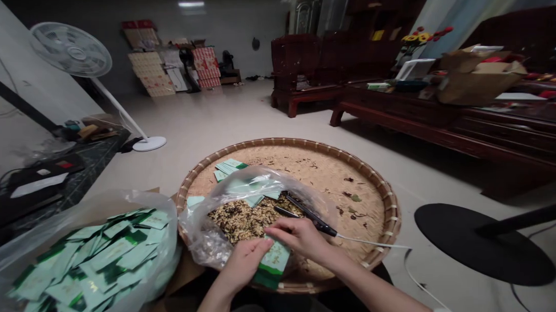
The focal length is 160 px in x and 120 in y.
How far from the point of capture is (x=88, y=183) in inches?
42.64

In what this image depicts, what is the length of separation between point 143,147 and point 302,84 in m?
2.124

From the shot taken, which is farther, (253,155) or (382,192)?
(253,155)

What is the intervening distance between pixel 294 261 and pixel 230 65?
5.913 meters

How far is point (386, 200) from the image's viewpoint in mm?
523

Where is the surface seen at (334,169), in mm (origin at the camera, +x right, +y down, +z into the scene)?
(217, 70, 691)

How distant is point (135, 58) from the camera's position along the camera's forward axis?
9.711ft

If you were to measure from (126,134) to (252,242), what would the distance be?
2523 millimetres

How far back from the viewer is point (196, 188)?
1.953ft

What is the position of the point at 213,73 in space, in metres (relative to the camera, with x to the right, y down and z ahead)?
(-1.818, -3.094, 4.146)

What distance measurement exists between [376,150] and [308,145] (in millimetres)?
1198

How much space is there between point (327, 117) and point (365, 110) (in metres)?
0.716

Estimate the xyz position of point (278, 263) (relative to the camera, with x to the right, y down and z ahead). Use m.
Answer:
(-0.001, 0.254, 0.291)

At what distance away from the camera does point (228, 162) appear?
0.721 m

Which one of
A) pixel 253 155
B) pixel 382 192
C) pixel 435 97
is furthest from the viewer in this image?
pixel 435 97

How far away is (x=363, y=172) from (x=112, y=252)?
825 millimetres

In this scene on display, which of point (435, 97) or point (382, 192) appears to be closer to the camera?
point (382, 192)

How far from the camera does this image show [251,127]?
6.258 feet

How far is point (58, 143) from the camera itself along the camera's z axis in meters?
1.297

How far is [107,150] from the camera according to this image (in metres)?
1.404

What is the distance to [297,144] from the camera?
2.601 feet

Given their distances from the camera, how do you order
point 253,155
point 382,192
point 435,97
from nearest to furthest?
1. point 382,192
2. point 253,155
3. point 435,97
